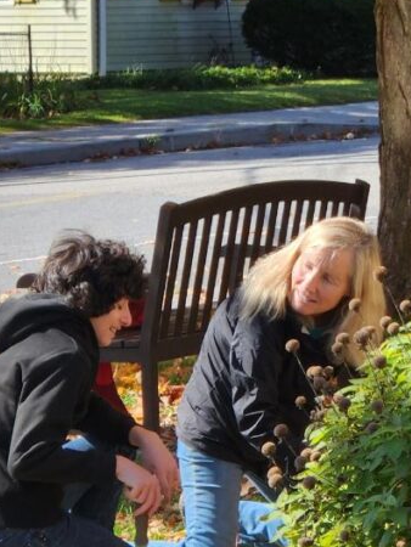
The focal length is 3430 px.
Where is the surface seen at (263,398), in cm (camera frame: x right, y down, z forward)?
(18, 40, 1095)

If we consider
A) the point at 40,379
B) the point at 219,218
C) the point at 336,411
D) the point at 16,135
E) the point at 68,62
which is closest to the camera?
the point at 336,411

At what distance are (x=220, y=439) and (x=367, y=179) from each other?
2224cm

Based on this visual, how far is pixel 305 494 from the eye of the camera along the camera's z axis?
8635 millimetres

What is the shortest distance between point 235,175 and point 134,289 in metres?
24.6

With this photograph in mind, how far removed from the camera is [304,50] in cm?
6461

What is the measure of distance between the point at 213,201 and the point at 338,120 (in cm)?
3331

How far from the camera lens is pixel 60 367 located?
1035 centimetres

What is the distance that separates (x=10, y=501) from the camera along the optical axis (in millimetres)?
10694

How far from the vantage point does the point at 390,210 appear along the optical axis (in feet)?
48.9

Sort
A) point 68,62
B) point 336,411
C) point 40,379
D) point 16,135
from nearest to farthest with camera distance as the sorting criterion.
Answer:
1. point 336,411
2. point 40,379
3. point 16,135
4. point 68,62

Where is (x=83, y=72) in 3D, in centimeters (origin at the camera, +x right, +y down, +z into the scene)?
(-234, -385, 6572)

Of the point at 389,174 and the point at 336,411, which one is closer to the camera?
the point at 336,411

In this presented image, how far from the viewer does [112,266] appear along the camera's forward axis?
1075 cm

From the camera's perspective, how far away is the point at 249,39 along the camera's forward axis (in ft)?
217

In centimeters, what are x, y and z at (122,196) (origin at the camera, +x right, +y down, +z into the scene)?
(-81, -75, 3318)

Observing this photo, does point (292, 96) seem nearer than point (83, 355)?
No

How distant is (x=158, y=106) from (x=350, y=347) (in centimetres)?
4166

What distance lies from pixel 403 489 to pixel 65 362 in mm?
2361

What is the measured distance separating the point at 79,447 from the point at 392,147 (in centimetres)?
376

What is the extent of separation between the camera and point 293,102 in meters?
52.4

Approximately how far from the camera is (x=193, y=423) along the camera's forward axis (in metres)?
11.6
